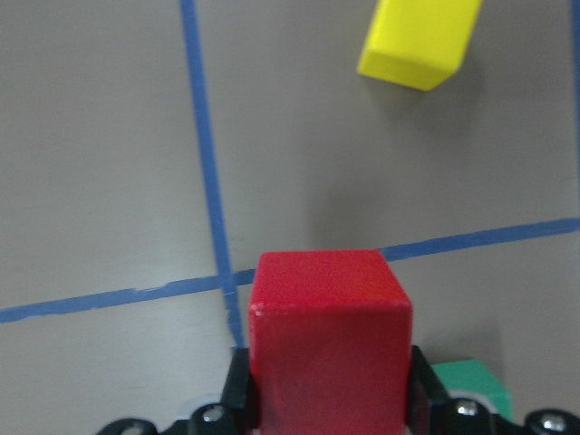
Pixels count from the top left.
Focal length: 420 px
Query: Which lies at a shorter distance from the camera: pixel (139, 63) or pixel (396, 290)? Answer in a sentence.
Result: Of pixel (396, 290) and pixel (139, 63), the one nearer the lens is pixel (396, 290).
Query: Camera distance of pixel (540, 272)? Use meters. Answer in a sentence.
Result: Along the camera's viewing axis, pixel (540, 272) is 0.284m out.
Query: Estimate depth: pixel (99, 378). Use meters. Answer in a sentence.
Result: In this image, the depth of pixel (99, 378) is roughly 0.280m.
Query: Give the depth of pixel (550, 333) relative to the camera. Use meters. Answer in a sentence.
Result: Seen from the camera, pixel (550, 333) lies at a depth of 0.289m.
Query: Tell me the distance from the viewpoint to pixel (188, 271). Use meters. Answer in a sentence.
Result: The picture puts pixel (188, 271) at a depth of 0.277m.
